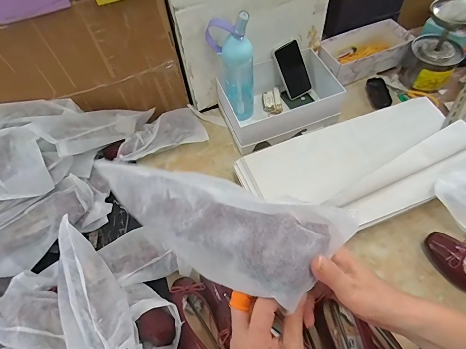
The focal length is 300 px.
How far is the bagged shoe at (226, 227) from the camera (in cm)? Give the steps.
Edges: (93, 164), (356, 230)
Physical span across the view ≈ 27.5 cm
Span in the image = √((356 - 93)² + (230 - 164)²) = 271 px
Distance from the camera = focal length · physical span / span in the image = 300 · 27.5 / 271 = 30.4 cm
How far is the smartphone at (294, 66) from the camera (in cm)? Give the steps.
Edges: (284, 44), (301, 96)
Physical span across the view ≈ 16.2 cm
Span in the image = √((301 - 284)² + (96 - 44)²) = 55 px
Distance from the camera = focal length · physical span / span in the image = 300 · 16.2 / 55 = 88.4 cm
